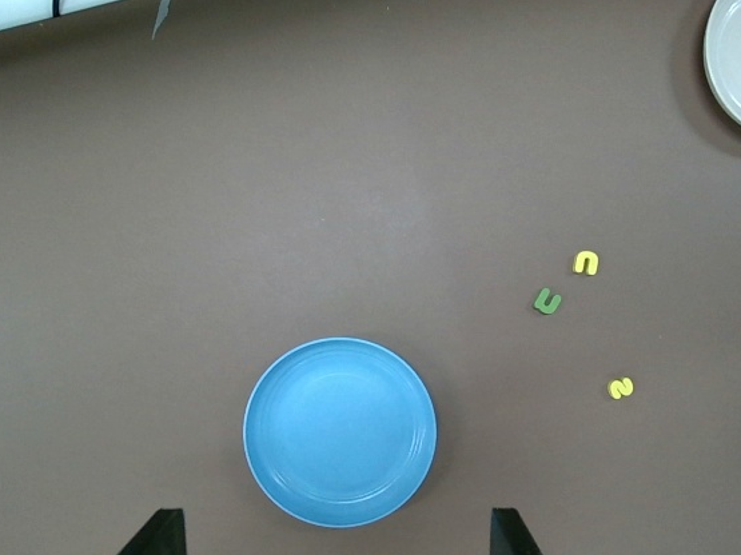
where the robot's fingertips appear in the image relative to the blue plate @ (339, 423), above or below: Below.
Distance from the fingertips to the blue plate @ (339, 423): 0.389 metres.
